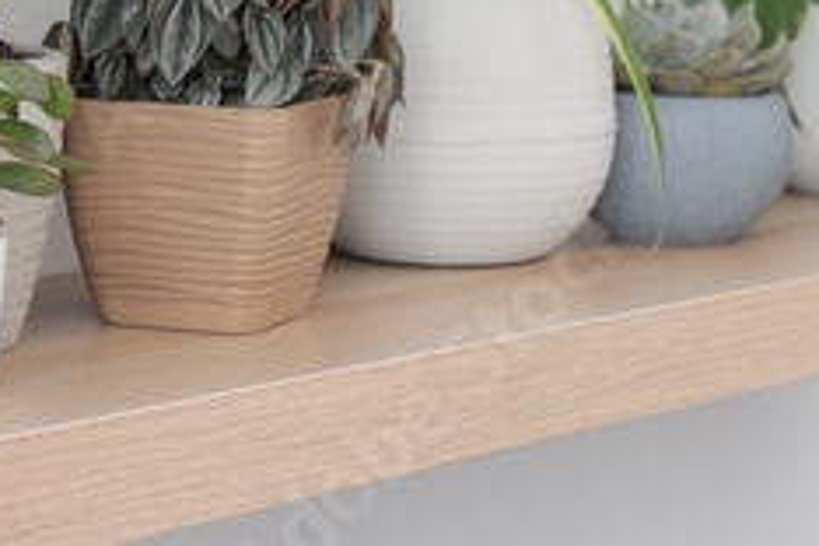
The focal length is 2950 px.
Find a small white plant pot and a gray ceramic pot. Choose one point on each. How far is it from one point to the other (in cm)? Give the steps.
Small white plant pot: at (488, 131), depth ≈ 142.5 cm
Gray ceramic pot: at (698, 169), depth ≈ 151.2 cm
Gap in the image plane ≈ 11.5 cm
Depth gap = 151.2 − 142.5 = 8.7 cm
Total distance = √(gap in the image plane² + depth gap²) = √(11.5² + 8.7²) = 14.4 cm
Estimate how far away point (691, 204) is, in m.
1.51
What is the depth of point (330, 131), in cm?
130.2
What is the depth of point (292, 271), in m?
1.30
